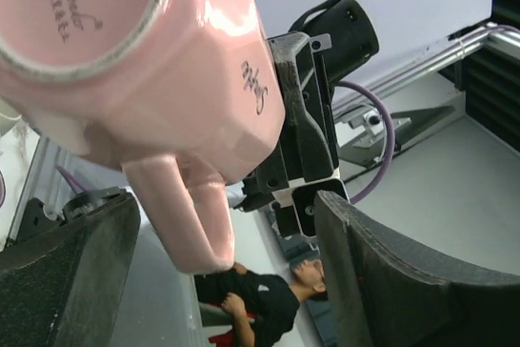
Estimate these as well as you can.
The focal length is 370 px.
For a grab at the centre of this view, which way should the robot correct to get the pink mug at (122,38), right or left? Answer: left
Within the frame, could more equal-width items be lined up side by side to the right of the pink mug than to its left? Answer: yes
